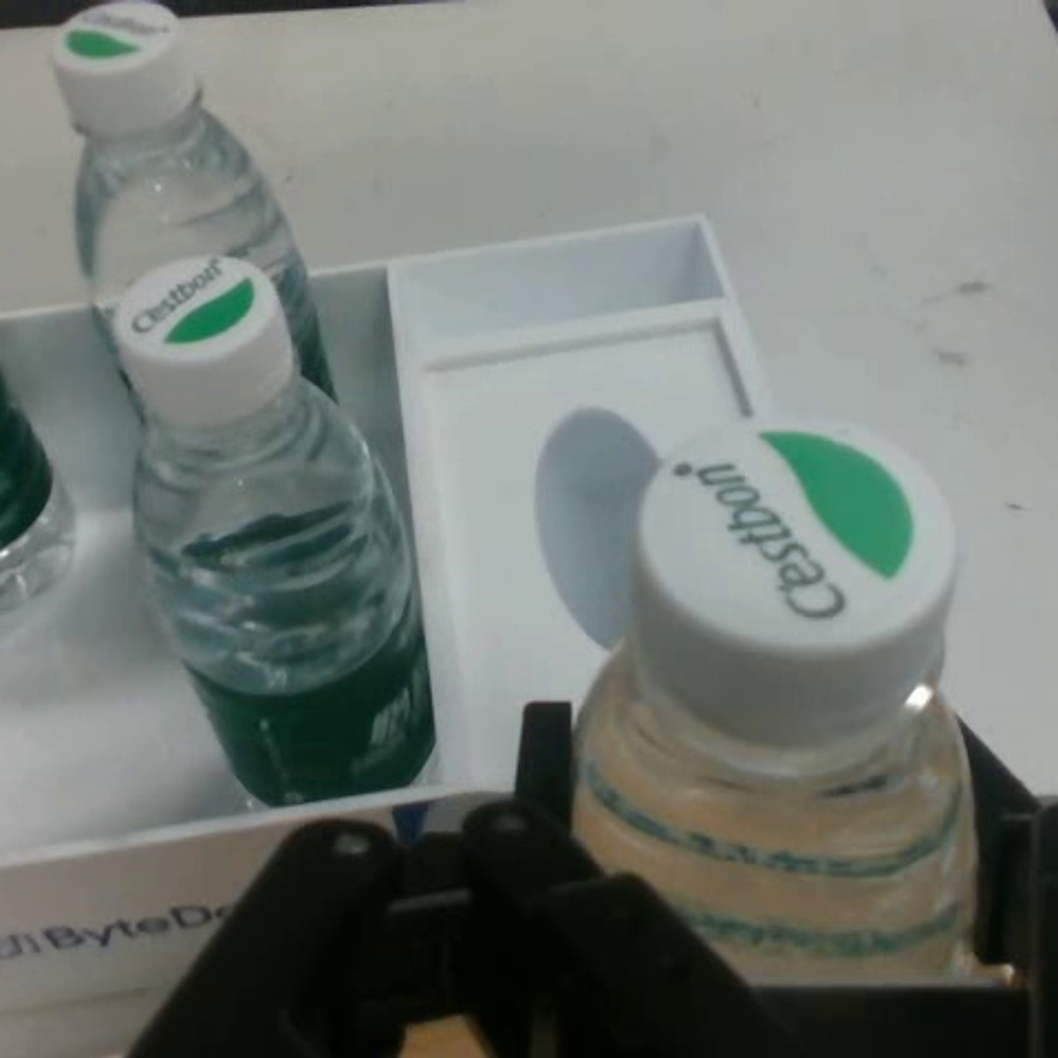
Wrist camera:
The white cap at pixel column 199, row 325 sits 249 mm from the camera.
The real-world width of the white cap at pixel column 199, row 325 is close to 31 mm.
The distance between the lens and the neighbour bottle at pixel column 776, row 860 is 147 mm.
